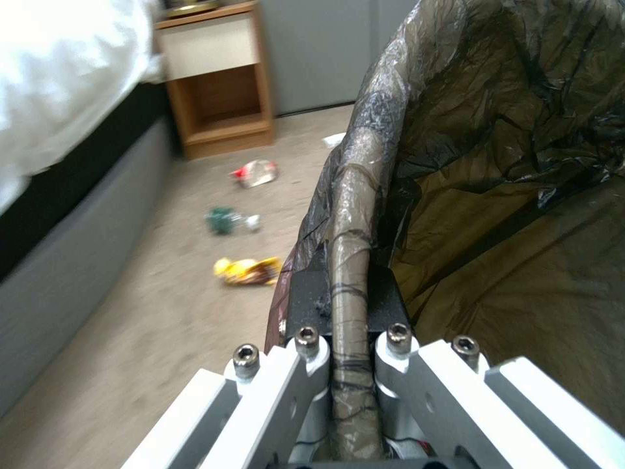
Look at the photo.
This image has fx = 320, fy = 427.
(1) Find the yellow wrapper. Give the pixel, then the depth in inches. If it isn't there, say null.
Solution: [247, 270], 31.8 inches
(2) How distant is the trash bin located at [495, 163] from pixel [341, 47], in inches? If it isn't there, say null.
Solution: 56.0 inches
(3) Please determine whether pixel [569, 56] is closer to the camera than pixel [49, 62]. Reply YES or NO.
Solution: YES
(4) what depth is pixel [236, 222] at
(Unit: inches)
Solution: 38.2 inches
